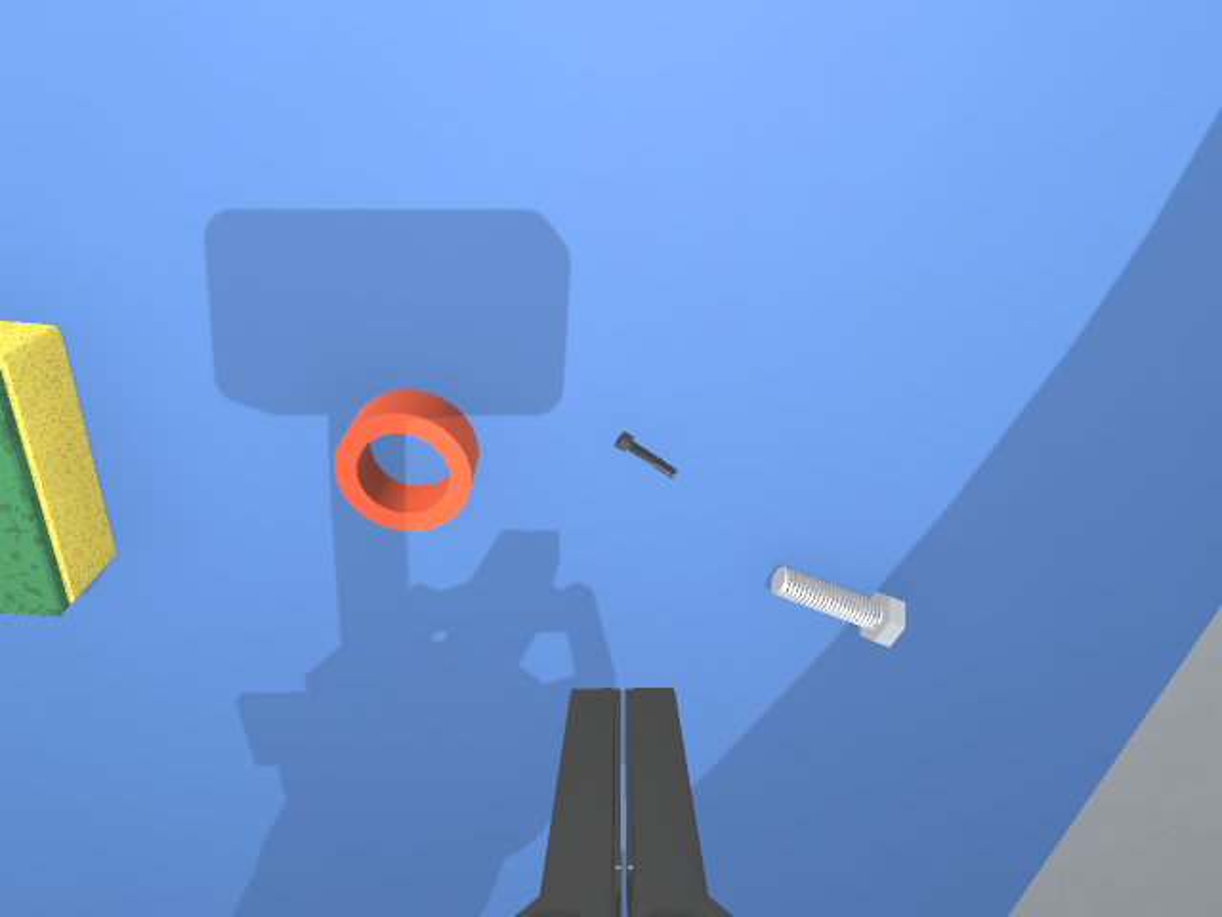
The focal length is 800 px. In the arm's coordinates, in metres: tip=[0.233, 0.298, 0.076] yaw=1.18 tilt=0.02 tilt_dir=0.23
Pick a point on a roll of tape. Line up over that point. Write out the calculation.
Roll of tape: pixel (390, 491)
Going straight down, the gripper lands at: (614, 343)
Gap right in the picture ≈ -0.083 m
Gap up in the picture ≈ -0.054 m
Picture right, in the arm's axes = (cos(yaw), sin(yaw)) = (cos(1.18), sin(1.18)) = (0.381, 0.925)
Picture up, in the arm's axes = (-sin(yaw), cos(yaw)) = (-0.925, 0.381)
Move = gap right · picture right + gap up · picture up = -0.083 · (0.381, 0.925) + (-0.054) · (-0.925, 0.381) = (0.018, -0.097) m
New position = tip + move = (0.233, 0.298) + (0.018, -0.097) = (0.251, 0.201) m
Length of the move = √(0.018² + (-0.097)²) = 0.099 m
Already lined up (within 0.02 m)? 0.099 ≥ 0.02, so no
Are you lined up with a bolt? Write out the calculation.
Bolt: pixel (644, 453)
Going straight down, the gripper lands at: (614, 343)
Gap right in the picture ≈ 0.010 m
Gap up in the picture ≈ -0.041 m
Picture right, in the arm's axes = (cos(yaw), sin(yaw)) = (cos(1.18), sin(1.18)) = (0.381, 0.925)
Picture up, in the arm's axes = (-sin(yaw), cos(yaw)) = (-0.925, 0.381)
Move = gap right · picture right + gap up · picture up = 0.010 · (0.381, 0.925) + (-0.041) · (-0.925, 0.381) = (0.042, -0.006) m
New position = tip + move = (0.233, 0.298) + (0.042, -0.006) = (0.275, 0.292) m
Length of the move = √(0.042² + (-0.006)²) = 0.042 m
Lined up (within 0.02 m)? 0.042 ≥ 0.02, so no
